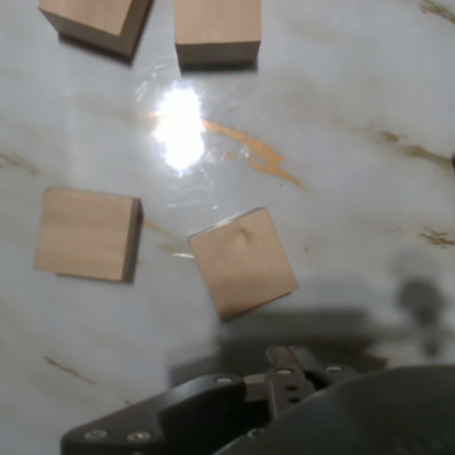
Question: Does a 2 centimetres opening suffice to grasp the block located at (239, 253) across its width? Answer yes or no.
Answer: no

